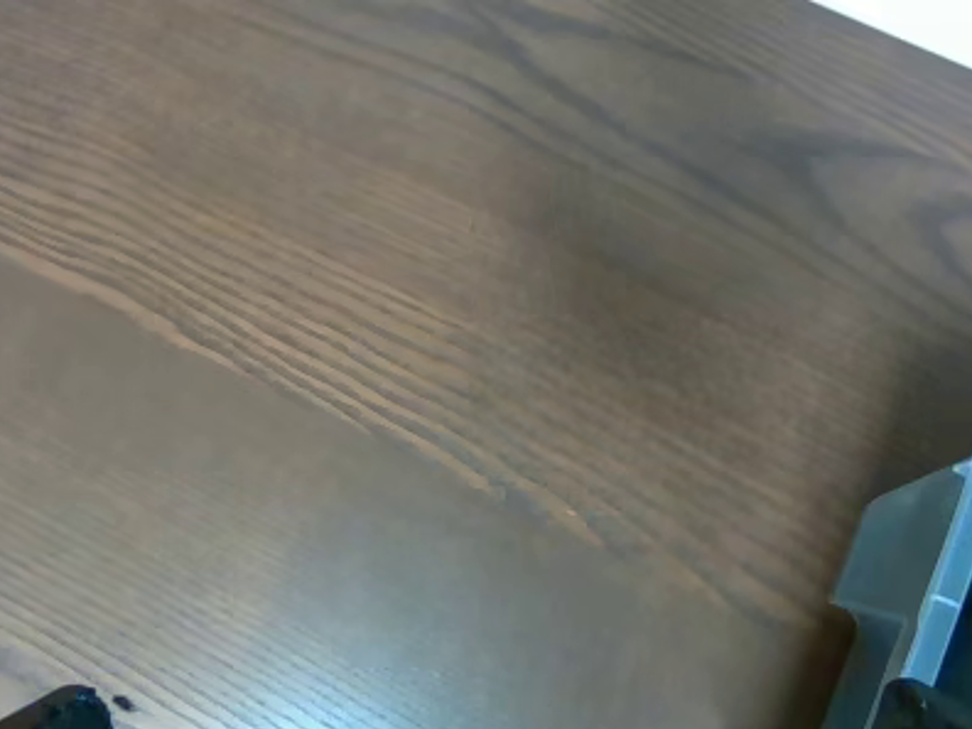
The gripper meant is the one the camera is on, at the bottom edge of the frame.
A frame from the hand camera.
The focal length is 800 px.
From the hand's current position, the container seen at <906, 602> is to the right.
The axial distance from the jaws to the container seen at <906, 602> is 7.2 inches.
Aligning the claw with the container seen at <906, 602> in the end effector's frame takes 6.7 inches right and 4.8 inches down.
